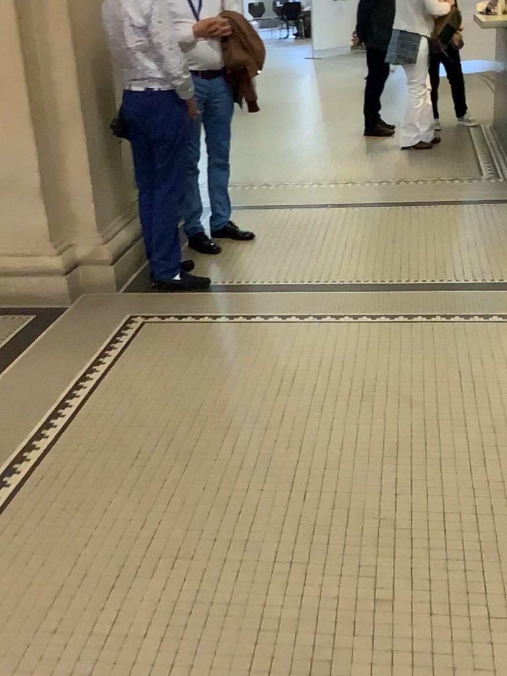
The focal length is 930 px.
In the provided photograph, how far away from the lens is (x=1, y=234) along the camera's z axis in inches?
178

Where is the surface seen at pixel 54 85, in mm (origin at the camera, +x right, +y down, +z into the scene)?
(-935, -1182, 4351)

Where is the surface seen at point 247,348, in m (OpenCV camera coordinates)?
(-0.03, 0.04, 3.87)

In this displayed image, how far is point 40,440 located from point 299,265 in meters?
2.03

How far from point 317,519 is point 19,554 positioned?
0.83 meters

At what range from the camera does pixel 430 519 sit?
2603mm

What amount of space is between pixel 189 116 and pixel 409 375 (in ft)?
5.78

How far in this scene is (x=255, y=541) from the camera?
8.40 ft

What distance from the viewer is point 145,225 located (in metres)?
4.57

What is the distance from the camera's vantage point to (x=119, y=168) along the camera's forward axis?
4977 mm

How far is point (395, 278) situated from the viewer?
4.58m

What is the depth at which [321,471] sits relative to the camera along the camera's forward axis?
9.48 ft

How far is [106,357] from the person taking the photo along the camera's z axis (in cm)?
387

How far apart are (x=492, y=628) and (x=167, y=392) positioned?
167cm

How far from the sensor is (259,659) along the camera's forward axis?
2123mm

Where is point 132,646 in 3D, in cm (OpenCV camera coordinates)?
(-28, 72, 219)
